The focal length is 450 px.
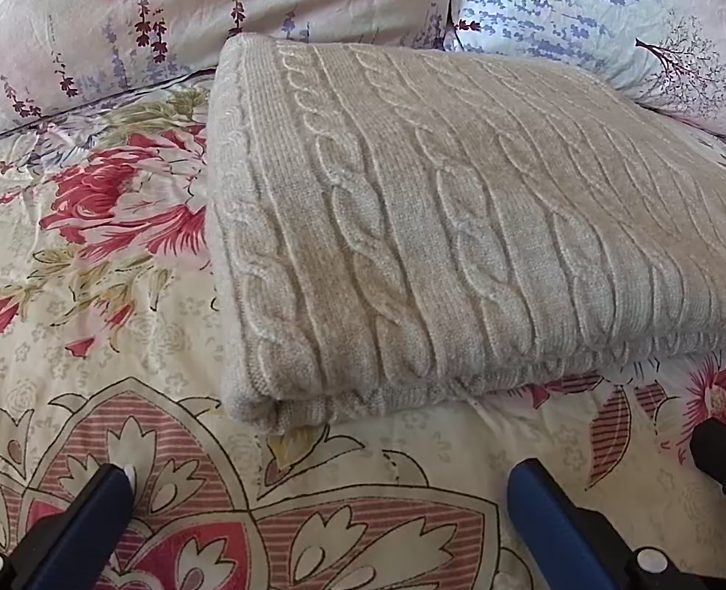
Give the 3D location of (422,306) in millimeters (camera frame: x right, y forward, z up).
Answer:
(15, 110, -3)

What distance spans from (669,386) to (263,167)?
6.07 inches

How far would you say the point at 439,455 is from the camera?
113 mm

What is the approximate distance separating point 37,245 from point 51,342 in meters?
0.061

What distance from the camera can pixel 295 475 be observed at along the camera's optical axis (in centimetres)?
10.7

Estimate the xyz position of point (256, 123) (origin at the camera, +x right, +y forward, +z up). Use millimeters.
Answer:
(-32, 132, 54)

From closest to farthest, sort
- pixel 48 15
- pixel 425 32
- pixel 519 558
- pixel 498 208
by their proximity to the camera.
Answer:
1. pixel 519 558
2. pixel 498 208
3. pixel 48 15
4. pixel 425 32

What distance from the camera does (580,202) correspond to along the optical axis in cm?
12.1

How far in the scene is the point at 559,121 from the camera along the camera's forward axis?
0.150 meters

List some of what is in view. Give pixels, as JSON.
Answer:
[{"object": "beige cable-knit sweater", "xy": [472, 232]}]

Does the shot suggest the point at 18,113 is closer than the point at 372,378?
No

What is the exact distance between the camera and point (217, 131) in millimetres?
143

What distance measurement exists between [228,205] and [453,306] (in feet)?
0.214

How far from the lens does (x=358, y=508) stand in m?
0.101

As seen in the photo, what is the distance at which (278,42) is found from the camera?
0.613 feet

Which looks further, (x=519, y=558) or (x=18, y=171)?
(x=18, y=171)

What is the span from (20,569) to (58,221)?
0.161 meters

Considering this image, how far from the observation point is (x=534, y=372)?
0.122m
